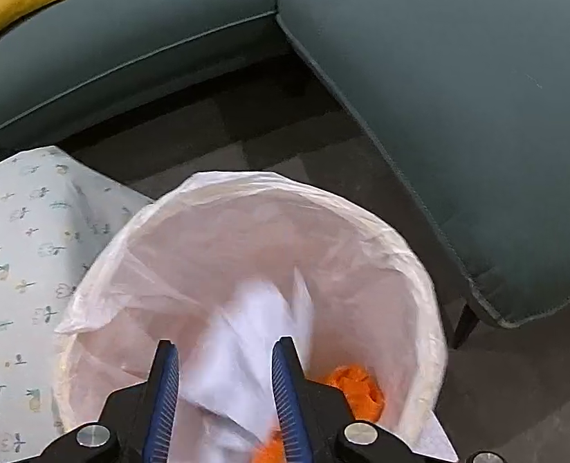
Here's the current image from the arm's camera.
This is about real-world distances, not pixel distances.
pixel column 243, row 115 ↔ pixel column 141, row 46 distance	37.7cm.
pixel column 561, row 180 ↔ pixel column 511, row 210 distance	7.7cm.
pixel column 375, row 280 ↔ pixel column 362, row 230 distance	4.2cm.
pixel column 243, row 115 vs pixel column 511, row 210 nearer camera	Pixel column 511, row 210.
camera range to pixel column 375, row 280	31.2cm.
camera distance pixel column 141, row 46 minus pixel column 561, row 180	36.1cm.
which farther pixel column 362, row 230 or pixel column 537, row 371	Pixel column 537, row 371.
